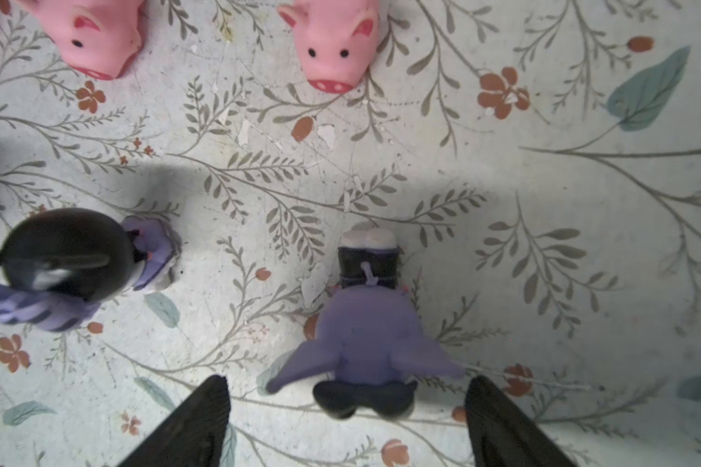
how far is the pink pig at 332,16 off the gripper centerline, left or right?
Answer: left 0.4 cm
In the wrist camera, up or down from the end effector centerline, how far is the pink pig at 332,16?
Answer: up 9.8 cm
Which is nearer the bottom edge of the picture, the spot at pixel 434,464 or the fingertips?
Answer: the spot at pixel 434,464
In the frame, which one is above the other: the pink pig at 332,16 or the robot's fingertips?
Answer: the pink pig at 332,16
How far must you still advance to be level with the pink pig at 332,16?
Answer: about 5.6 cm
